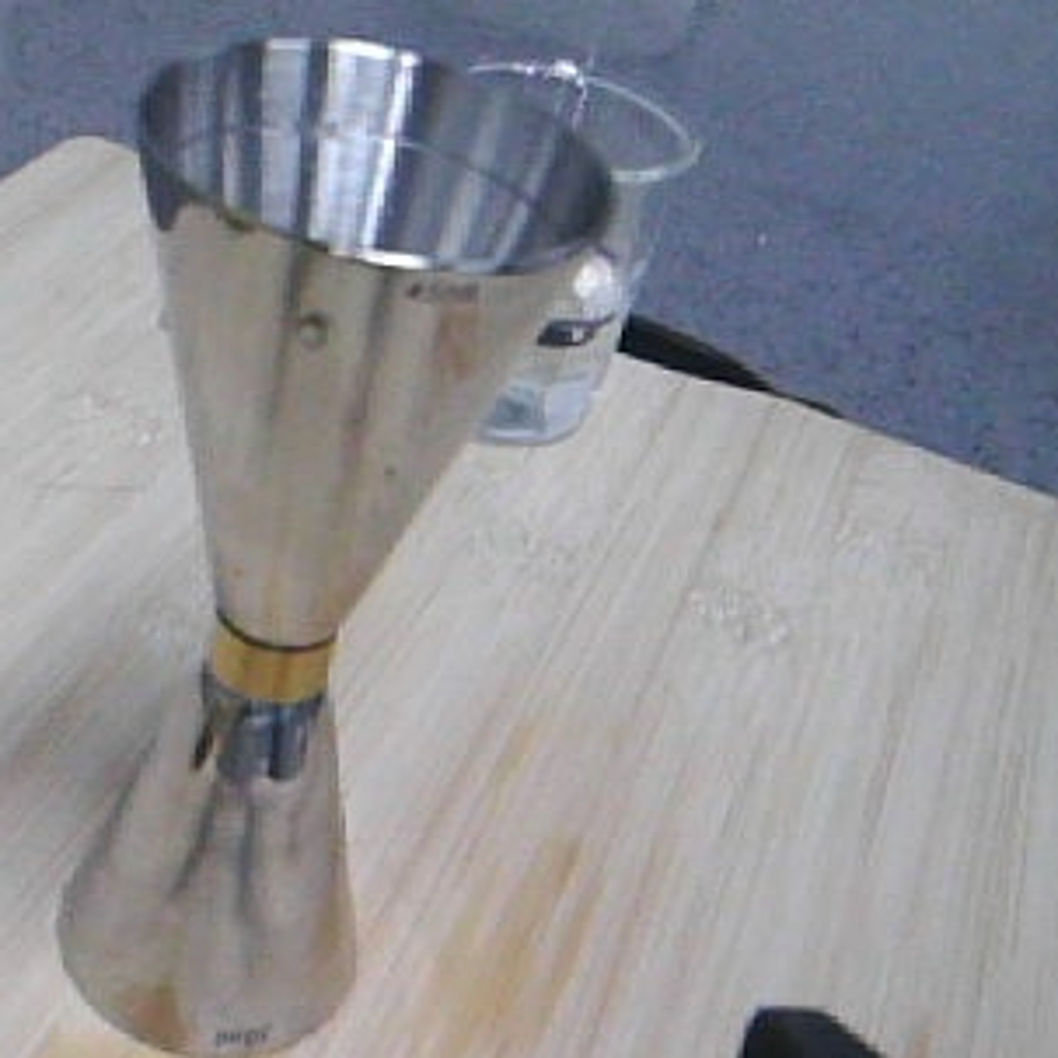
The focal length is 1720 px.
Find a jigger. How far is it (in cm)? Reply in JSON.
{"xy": [378, 218], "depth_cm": 18.5}
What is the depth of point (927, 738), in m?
0.30
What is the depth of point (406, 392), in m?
0.16
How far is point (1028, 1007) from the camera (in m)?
0.25
